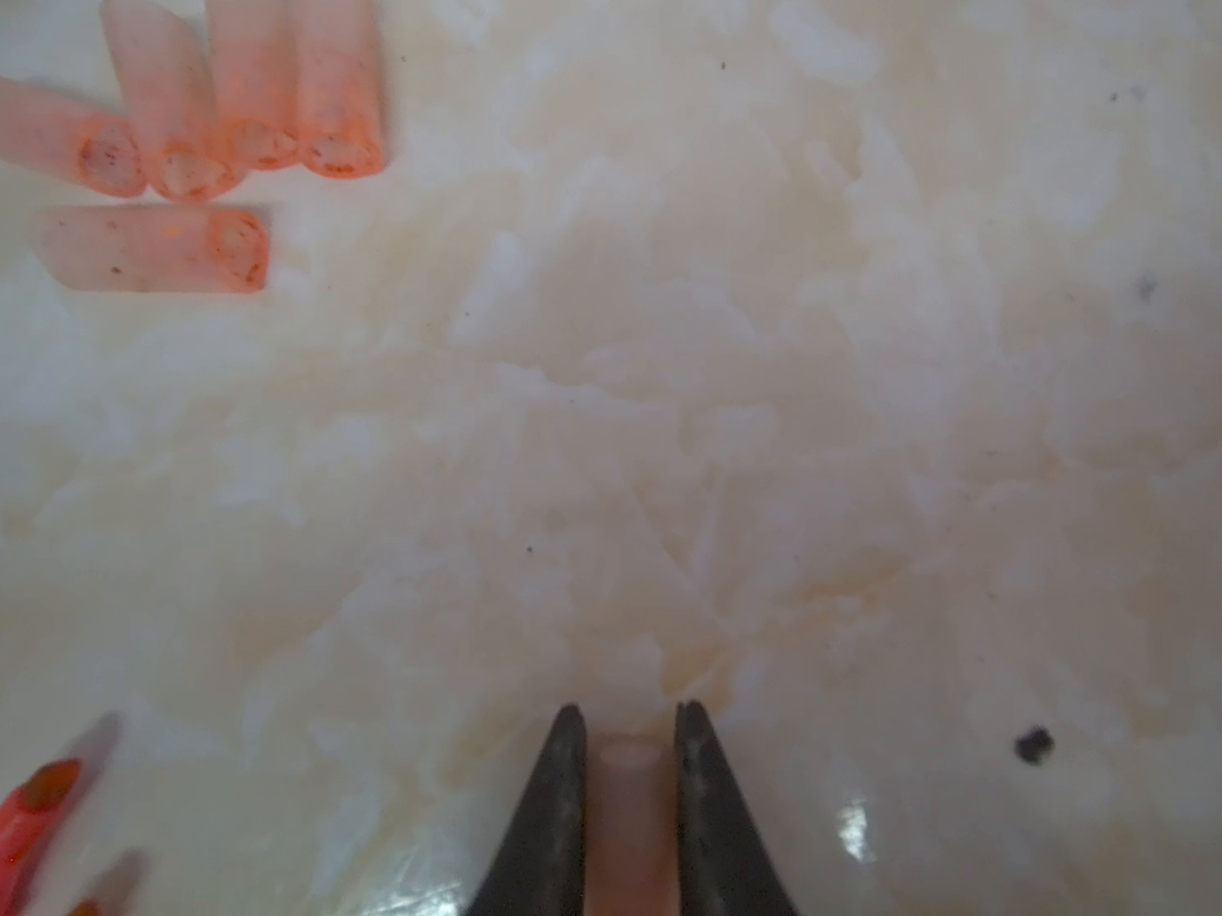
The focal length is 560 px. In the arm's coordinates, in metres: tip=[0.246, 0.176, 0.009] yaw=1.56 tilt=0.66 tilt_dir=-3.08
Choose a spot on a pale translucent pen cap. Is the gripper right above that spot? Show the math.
Pale translucent pen cap: at (631, 790)
Spot straight below the gripper: (623, 730)
Error right in the picture ≈ 0.001 m
Error up in the picture ≈ -0.009 m
Picture right, in the arm's axes = (cos(yaw), sin(yaw)) = (cos(1.56), sin(1.56)) = (0.011, 1.000)
Picture up, in the arm's axes = (-sin(yaw), cos(yaw)) = (-1.000, 0.011)
Move = error right × picture right + error up × picture up = 0.001 × (0.011, 1.000) + (-0.009) × (-1.000, 0.011) = (0.009, 0.001) m
Target = tip + move = (0.246, 0.176) + (0.009, 0.001) = (0.255, 0.177) m
Length of the move = √(0.009² + 0.001²) = 0.009 m
Lined up (within 0.02 m)? 0.009 < 0.02, so yes
